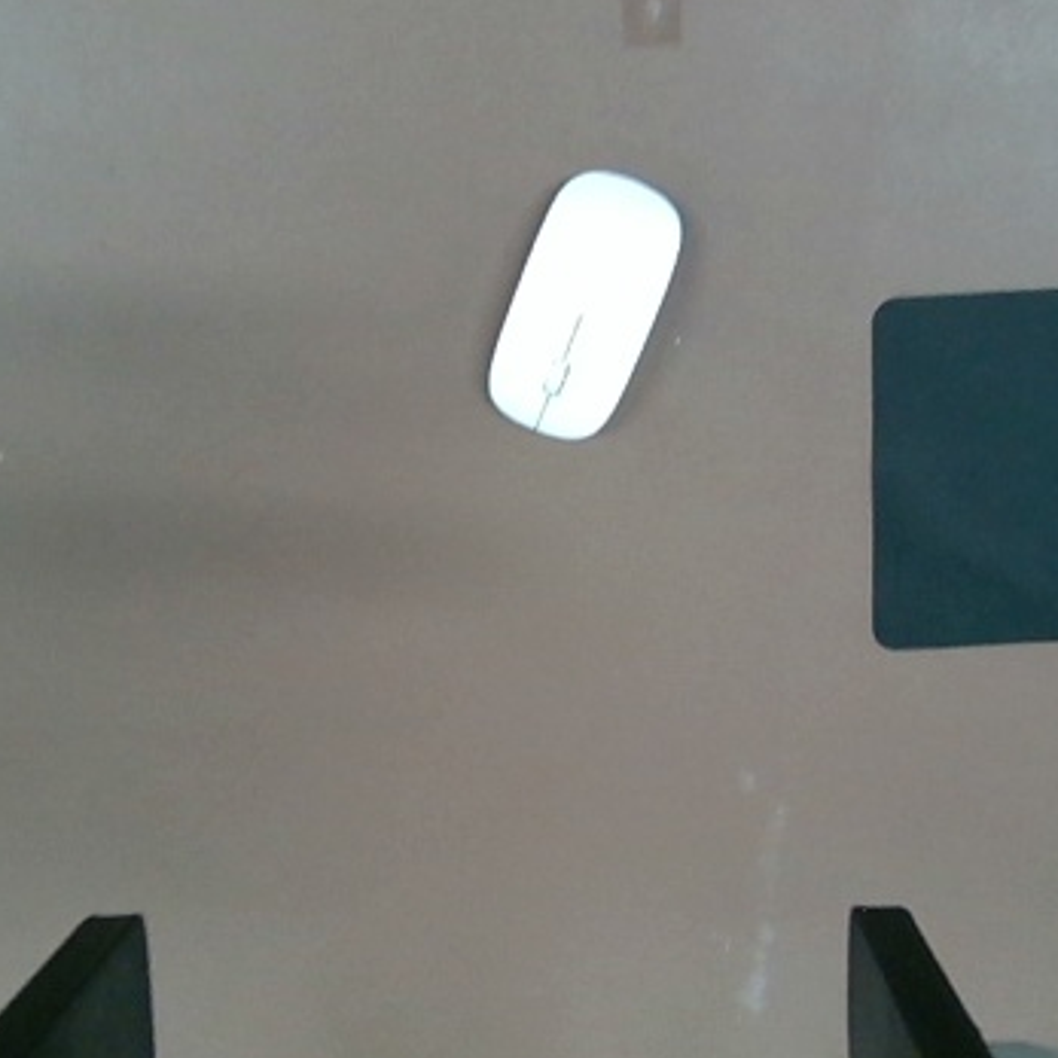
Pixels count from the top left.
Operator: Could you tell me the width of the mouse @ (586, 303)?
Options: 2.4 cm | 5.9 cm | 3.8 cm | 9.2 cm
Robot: 5.9 cm
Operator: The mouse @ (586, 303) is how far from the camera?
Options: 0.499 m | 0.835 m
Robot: 0.499 m
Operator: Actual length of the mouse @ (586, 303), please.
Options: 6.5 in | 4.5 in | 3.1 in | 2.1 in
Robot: 4.5 in
